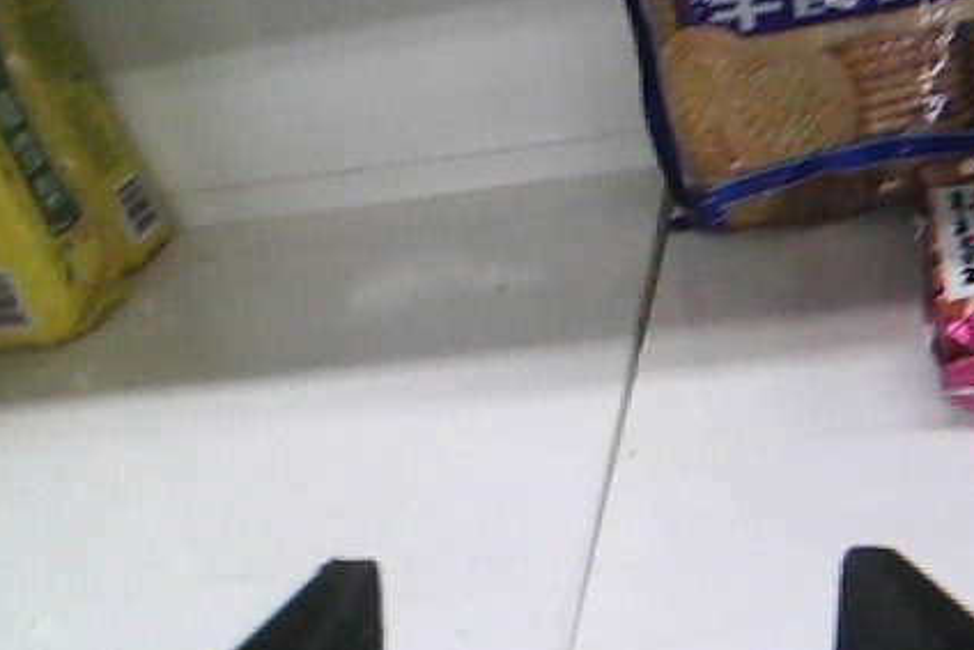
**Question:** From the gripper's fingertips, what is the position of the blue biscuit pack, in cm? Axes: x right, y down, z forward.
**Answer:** (10.3, -15.0, 28.8)

